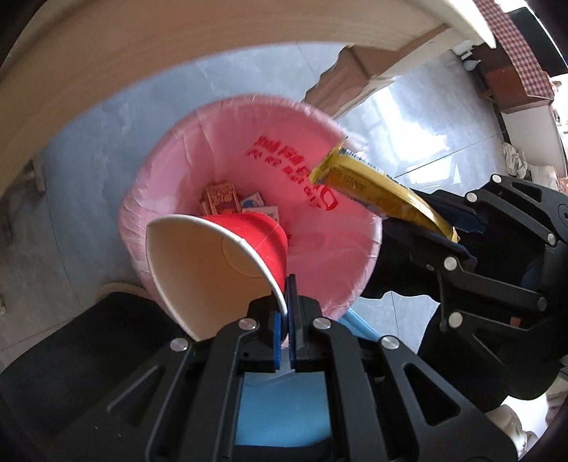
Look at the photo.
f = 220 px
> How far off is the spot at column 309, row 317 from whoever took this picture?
8.6 cm
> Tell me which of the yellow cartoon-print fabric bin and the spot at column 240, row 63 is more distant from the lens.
No yellow cartoon-print fabric bin in view, so I can't say.
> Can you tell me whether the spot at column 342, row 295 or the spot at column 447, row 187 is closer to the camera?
the spot at column 342, row 295
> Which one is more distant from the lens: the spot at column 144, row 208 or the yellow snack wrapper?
the spot at column 144, row 208
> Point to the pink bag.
column 312, row 149
